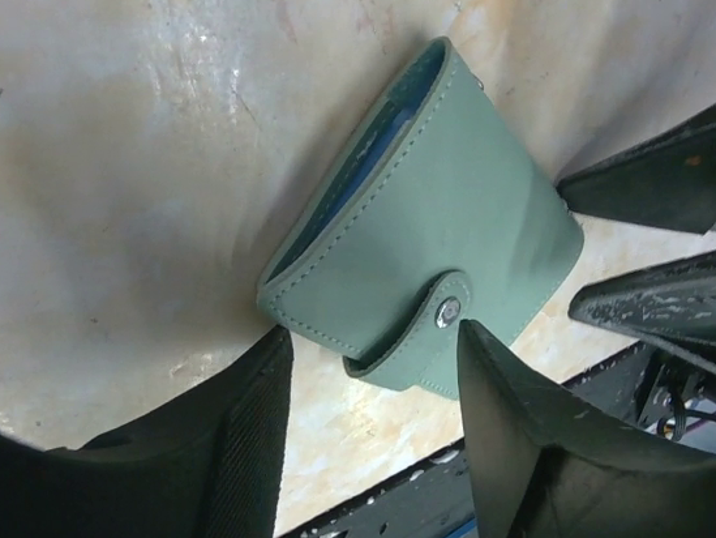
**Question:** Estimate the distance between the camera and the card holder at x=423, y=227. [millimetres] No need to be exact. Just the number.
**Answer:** 144

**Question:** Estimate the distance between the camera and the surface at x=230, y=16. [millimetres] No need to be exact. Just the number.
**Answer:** 107

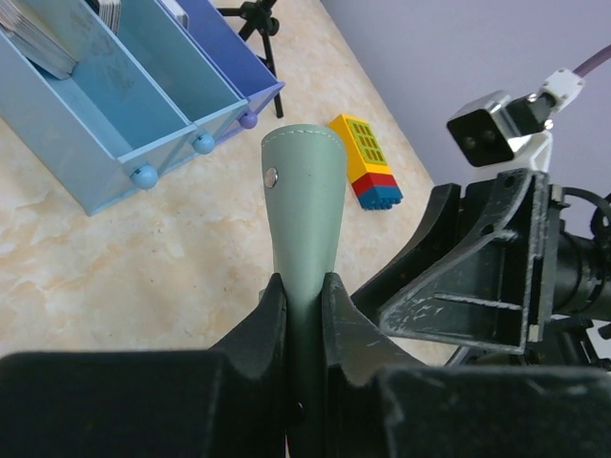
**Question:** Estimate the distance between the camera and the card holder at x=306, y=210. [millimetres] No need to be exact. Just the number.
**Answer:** 128

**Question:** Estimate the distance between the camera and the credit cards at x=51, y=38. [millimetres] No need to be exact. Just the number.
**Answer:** 291

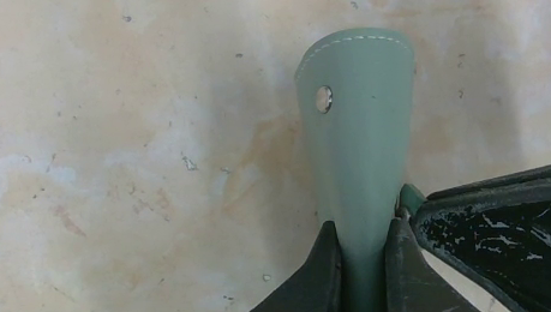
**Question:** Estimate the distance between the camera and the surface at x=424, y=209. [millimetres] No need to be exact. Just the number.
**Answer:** 148

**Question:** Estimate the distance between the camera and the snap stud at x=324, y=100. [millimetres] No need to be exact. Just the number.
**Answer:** 127

